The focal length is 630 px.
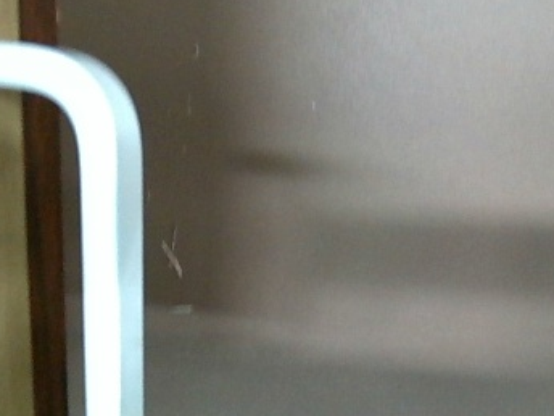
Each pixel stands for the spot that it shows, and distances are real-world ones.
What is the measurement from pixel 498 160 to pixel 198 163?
0.125m

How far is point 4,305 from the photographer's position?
14.7cm

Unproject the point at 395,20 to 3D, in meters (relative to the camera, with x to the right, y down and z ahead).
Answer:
(0.047, -0.074, 0.241)

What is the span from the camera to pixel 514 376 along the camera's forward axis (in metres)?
0.257

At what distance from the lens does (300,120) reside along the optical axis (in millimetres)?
258

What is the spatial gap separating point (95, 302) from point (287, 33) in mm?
160

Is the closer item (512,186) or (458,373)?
(512,186)

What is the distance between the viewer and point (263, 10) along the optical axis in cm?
25.3

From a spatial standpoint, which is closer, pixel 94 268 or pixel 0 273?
pixel 94 268

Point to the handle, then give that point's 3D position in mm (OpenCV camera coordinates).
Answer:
(108, 294), at (-32, 17, 124)

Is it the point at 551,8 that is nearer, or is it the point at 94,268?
the point at 94,268

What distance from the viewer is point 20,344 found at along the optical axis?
152 millimetres

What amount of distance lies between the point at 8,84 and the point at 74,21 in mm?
159

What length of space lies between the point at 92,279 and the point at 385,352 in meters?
0.174

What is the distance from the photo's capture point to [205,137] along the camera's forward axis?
0.883 feet

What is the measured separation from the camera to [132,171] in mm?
123

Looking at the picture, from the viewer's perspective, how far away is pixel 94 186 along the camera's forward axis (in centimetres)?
12.1

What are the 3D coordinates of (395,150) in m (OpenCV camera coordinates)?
(0.049, -0.023, 0.251)
